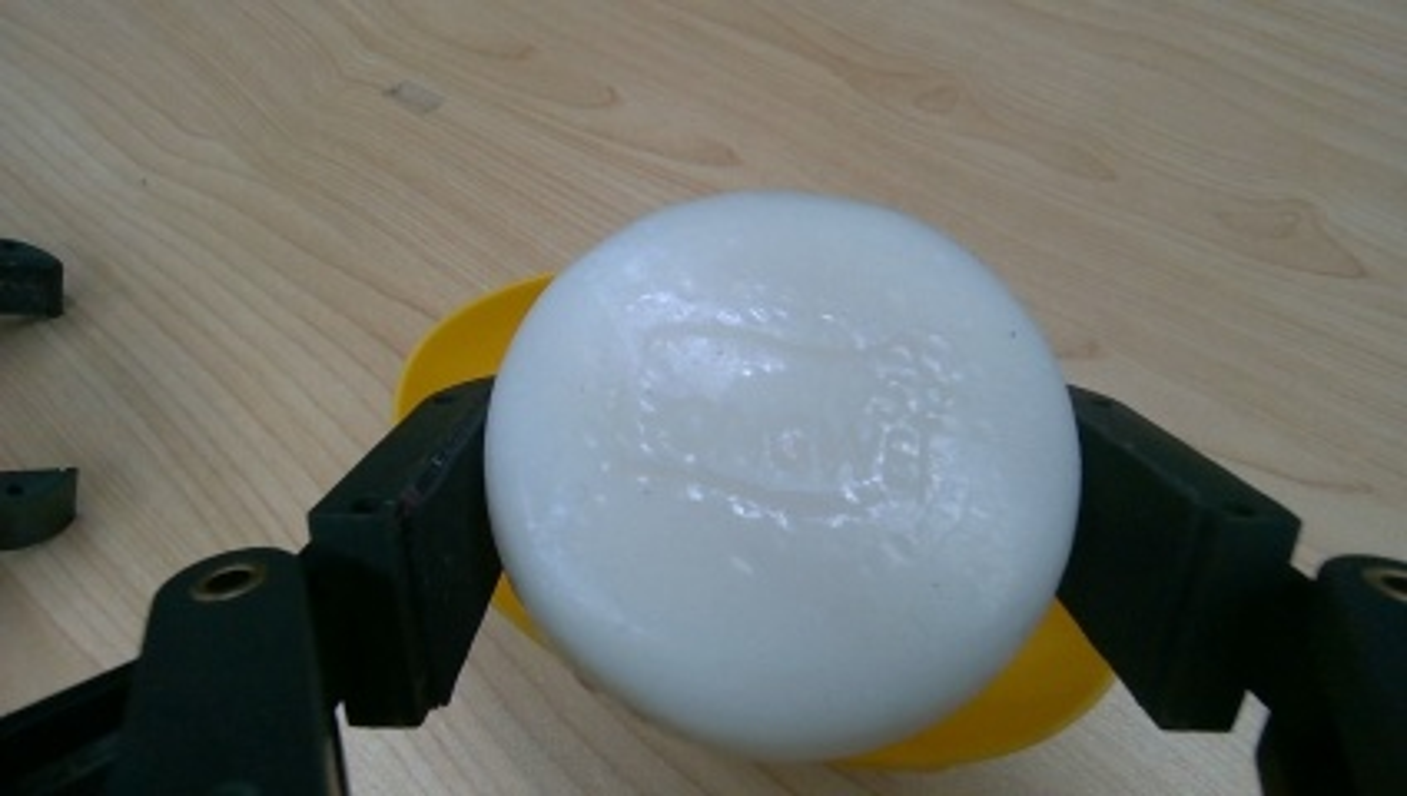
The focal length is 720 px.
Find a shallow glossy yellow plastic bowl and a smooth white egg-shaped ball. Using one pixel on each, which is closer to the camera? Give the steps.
Shallow glossy yellow plastic bowl: at (1053, 681), depth ≈ 10.3 cm
Smooth white egg-shaped ball: at (784, 449), depth ≈ 7.1 cm
Depths: 7.1 < 10.3
Answer: smooth white egg-shaped ball
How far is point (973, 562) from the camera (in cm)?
6.9
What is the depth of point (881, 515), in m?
0.07
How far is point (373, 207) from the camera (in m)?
0.23
